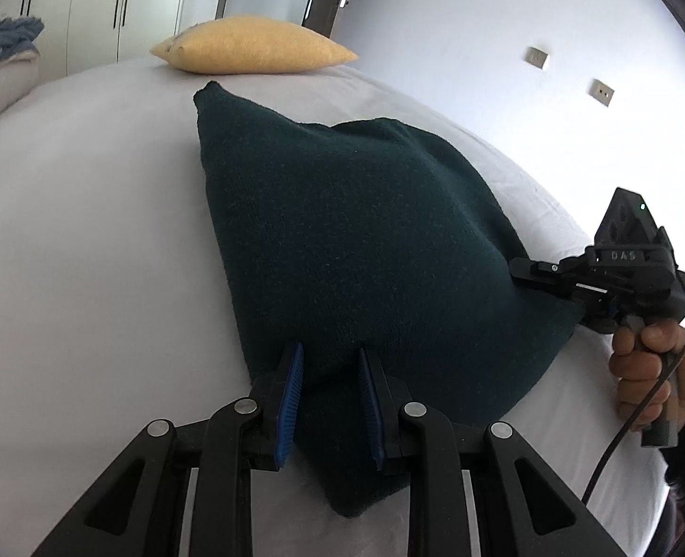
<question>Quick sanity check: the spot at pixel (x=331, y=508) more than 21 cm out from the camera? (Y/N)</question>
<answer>N</answer>
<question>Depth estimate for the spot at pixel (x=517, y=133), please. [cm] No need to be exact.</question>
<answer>120 cm</answer>
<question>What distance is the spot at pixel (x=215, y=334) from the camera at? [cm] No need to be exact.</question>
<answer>16 cm</answer>
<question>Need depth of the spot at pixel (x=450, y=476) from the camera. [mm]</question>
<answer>53 mm</answer>
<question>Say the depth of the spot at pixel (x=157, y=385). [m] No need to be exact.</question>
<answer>0.13 m</answer>
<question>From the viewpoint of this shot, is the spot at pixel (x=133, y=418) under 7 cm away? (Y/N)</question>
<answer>N</answer>
